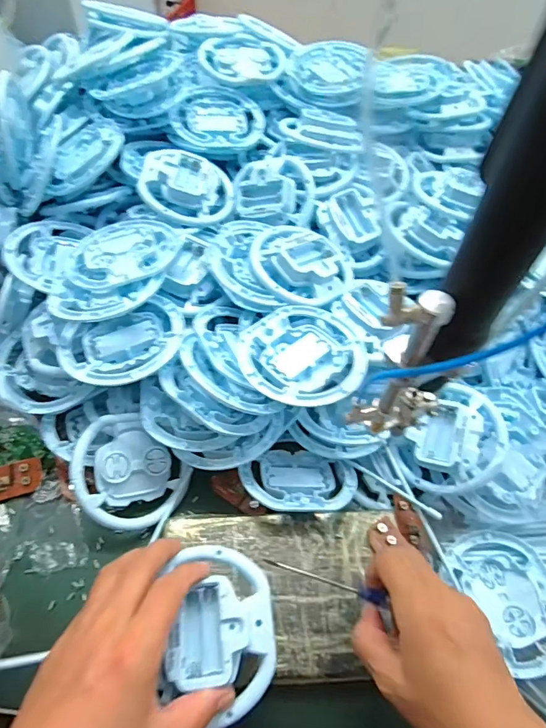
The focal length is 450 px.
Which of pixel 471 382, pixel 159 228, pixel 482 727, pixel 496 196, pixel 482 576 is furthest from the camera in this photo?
pixel 471 382

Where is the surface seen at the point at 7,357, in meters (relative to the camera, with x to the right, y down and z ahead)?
(-0.257, -0.006, 0.433)

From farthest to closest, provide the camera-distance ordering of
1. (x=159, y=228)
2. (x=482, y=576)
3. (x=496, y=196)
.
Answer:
1. (x=159, y=228)
2. (x=482, y=576)
3. (x=496, y=196)

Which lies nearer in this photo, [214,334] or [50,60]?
[214,334]

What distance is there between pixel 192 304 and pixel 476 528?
33.5 cm

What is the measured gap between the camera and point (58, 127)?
501 millimetres

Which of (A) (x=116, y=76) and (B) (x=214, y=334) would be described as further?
(A) (x=116, y=76)

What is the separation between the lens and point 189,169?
0.478 meters

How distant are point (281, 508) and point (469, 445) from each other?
176 mm

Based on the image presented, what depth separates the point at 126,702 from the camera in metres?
0.223

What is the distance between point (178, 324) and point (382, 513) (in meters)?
0.249

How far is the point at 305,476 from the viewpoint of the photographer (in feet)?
1.364

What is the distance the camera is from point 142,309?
0.417 meters

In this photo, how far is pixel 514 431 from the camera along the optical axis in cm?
42.7

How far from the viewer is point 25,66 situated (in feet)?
1.850

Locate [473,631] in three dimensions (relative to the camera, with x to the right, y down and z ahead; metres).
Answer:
(0.117, 0.156, 0.261)

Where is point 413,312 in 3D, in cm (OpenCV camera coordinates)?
(6.9, -2.5, 22.0)

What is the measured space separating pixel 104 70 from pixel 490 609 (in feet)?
2.118

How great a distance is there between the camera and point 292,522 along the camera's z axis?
39.0cm

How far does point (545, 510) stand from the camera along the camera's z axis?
398 mm

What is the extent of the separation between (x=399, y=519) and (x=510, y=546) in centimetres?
9.7

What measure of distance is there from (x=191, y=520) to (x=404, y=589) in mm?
190

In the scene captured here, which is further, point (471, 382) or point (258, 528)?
point (471, 382)
